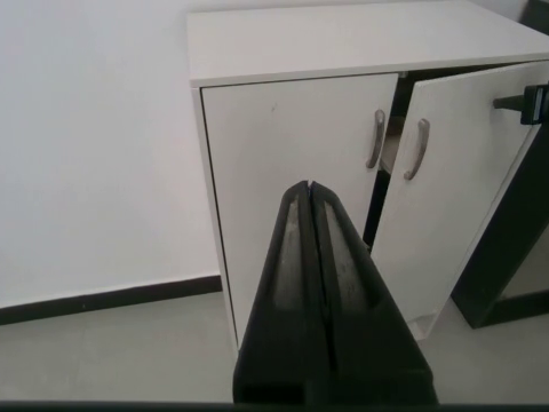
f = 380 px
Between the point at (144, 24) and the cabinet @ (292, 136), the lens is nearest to the cabinet @ (292, 136).
